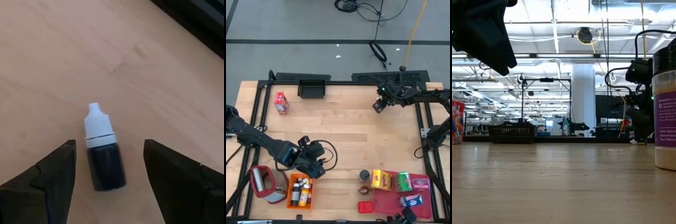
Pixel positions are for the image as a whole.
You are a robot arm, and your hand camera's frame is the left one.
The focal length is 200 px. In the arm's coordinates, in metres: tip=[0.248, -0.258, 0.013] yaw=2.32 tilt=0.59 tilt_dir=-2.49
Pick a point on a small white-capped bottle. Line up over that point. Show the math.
Small white-capped bottle: pixel (103, 151)
Spot straight below the gripper: (108, 147)
Error right in the picture ≈ -0.003 m
Error up in the picture ≈ -0.002 m
Picture right, in the arm's axes = (cos(yaw), sin(yaw)) = (cos(2.32), sin(2.32)) = (-0.681, 0.732)
Picture up, in the arm's axes = (-sin(yaw), cos(yaw)) = (-0.732, -0.681)
Move = error right × picture right + error up × picture up = -0.003 × (-0.681, 0.732) + (-0.002) × (-0.732, -0.681) = (0.004, -0.001) m
Target = tip + move = (0.248, -0.258) + (0.004, -0.001) = (0.252, -0.259) m
Distance to move = √(0.004² + (-0.001)²) = 0.004 m
Lined up already (within 0.02 m)? 0.004 < 0.02, so yes
